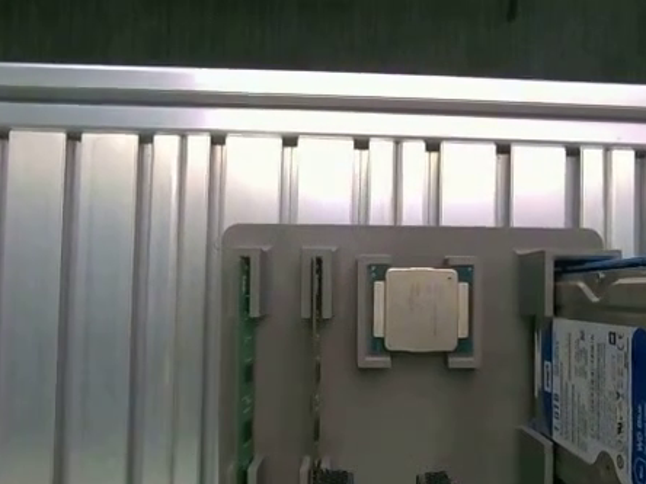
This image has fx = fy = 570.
What margin of depth does the grey parts holder seen at 475,412 have over the hard drive seen at 620,400, in inches? Answer in JSON.
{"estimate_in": 3.8}
Can you tell how far the square processor chip seen at 421,310 is from the camera, in inches? Answer in JSON.
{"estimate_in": 11.5}
Measure the straight-line distance from the grey parts holder seen at 475,412 to the hard drive seen at 620,400. Measure in inches. Answer in JSON.
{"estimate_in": 4.2}
The surface at 3,23 or the ram seen at 317,385, which one's closer? Answer in JSON.
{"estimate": "ram seen at 317,385"}
How much distance lies between the surface at 635,28 and the ram seen at 317,385, point to point, in inches? Answer in JSON.
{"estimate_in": 48.8}
the depth at the surface at 310,42, in inches? Answer in JSON.
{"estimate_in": 47.2}
Estimate the distance from the camera to the surface at 173,154. Measure in inches. Answer in JSON.
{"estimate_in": 12.8}
What's farther from the viewpoint: the surface at 29,256 or the surface at 635,28? Answer in JSON.
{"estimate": "surface at 635,28"}
